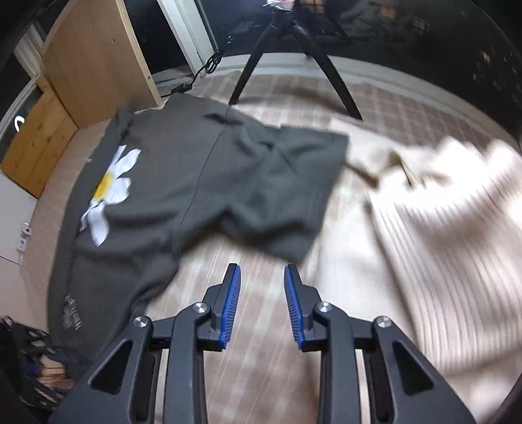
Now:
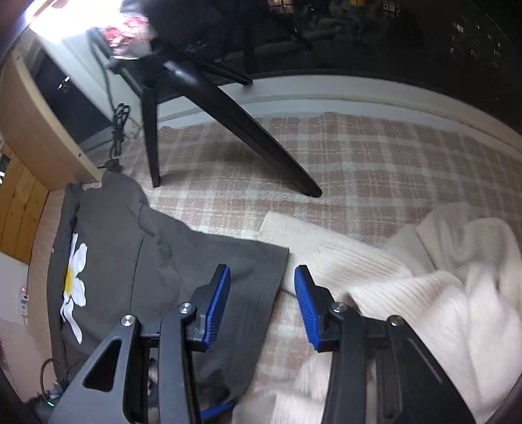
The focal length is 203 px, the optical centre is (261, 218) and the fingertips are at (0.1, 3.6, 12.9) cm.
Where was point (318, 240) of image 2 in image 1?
[366, 136]
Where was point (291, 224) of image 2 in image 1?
[347, 126]
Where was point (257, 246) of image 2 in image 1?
[328, 133]
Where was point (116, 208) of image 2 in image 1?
[188, 116]
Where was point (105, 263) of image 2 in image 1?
[165, 157]
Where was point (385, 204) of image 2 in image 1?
[401, 134]
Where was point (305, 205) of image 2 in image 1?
[353, 123]
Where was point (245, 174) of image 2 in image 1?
[311, 104]
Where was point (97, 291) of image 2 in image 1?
[147, 183]
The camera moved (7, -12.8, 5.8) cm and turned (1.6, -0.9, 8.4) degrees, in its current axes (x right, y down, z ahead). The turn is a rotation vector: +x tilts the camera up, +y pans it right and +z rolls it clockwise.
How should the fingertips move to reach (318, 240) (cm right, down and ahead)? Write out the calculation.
Same point in image 1: (366, 136)
Lens distortion: too large to triangulate
Estimated depth ≈ 15.0 cm
Right of the camera ≈ 4.4 cm
Down from the camera ≈ 1.7 cm
Offset = (right, down, depth) − fingertips = (4.4, 1.7, 15.0) − (0.1, 3.6, 12.9) = (4.3, -1.9, 2.1) cm
Would closing now pinch that exact spot? no
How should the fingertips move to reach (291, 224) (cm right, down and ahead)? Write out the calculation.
Same point in image 1: (347, 126)
Lens distortion: too large to triangulate
Estimated depth ≈ 16.6 cm
Right of the camera = (x − centre x) × depth ÷ focal length = (291 − 261) × 16.6 ÷ 203 = 2.5 cm
Down from the camera = (y − centre y) × depth ÷ focal length = (224 − 218) × 16.6 ÷ 203 = 0.5 cm
Offset = (right, down, depth) − fingertips = (2.5, 0.5, 16.6) − (0.1, 3.6, 12.9) = (2.4, -3.1, 3.7) cm
Would closing now pinch that exact spot? no
